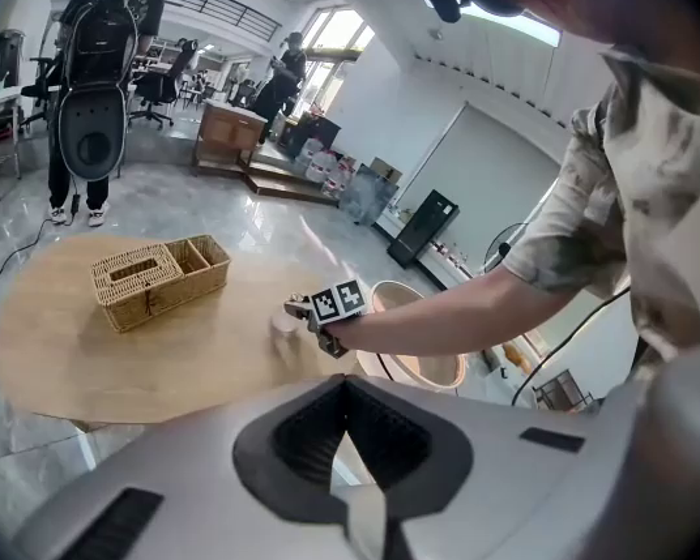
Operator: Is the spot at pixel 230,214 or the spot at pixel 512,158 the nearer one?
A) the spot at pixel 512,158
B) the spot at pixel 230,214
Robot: B)
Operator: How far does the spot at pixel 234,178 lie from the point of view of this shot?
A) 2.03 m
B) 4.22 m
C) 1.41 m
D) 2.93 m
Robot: A)
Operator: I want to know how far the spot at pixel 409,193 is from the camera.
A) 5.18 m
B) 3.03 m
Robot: B)
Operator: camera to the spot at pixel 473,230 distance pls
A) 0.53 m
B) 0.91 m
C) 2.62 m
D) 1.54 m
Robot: C)
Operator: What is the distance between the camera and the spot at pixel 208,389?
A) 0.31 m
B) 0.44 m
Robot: A)
